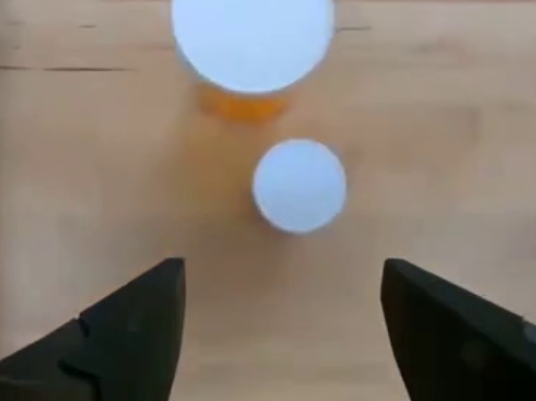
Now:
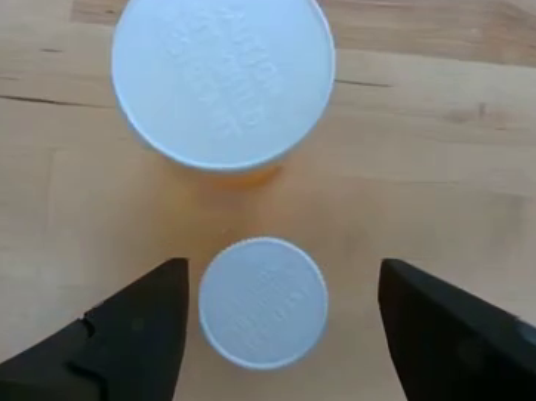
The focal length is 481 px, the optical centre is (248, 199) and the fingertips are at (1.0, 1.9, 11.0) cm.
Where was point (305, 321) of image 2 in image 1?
[332, 195]
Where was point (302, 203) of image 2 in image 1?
[308, 130]
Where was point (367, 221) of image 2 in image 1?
[361, 138]
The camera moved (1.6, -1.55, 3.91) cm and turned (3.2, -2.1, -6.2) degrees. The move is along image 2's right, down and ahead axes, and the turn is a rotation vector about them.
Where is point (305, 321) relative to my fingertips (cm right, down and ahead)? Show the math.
Same point in image 1: (332, 195)
Lens distortion: small
Corrected for the turn = (332, 195) rotated by (-3.2, 2.1, 6.2) degrees = (349, 232)
Parallax in y = 232 - 321 = -89 px
Pixels from centre = 232 - 199 = 33 px
Depth = (focal length * move down - pixels from centre * move ahead) / parallax = (481 * (-1.55) - 33 * 3.91) / (-89) = (-745.55 - 129.03) / (-89) = -874.58 / (-89) = 9.8 cm
Right of the camera = (x - centre x) * depth / focal length = (305 - 248) * 9.8 / 481 = 1.2 cm
Down from the camera = (y - centre y) * depth / focal length = (321 - 199) * 9.8 / 481 = 2.5 cm
Offset = (right, down, depth) - fingertips = (1.2, 2.5, 9.8) - (1.0, 1.9, 11.0) = (0.2, 0.6, -1.2) cm
Is that point where the fingertips would close? yes
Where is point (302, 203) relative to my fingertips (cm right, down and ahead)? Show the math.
Same point in image 1: (308, 130)
Lens distortion: small
Corrected for the turn = (308, 130) rotated by (-3.2, 2.1, 6.2) degrees = (331, 165)
Parallax in y = 165 - 203 = -38 px
Pixels from centre = 165 - 199 = -34 px
Depth = (focal length * move down - pixels from centre * move ahead) / parallax = (481 * (-1.55) - (-34) * 3.91) / (-38) = (-745.55 - (-132.94)) / (-38) = -612.61 / (-38) = 16.1 cm
Right of the camera = (x - centre x) * depth / focal length = (302 - 248) * 16.1 / 481 = 1.8 cm
Down from the camera = (y - centre y) * depth / focal length = (203 - 199) * 16.1 / 481 = 0.1 cm
Offset = (right, down, depth) - fingertips = (1.8, 0.1, 16.1) - (1.0, 1.9, 11.0) = (0.8, -1.8, 5.1) cm
Is that point where the fingertips would close? no
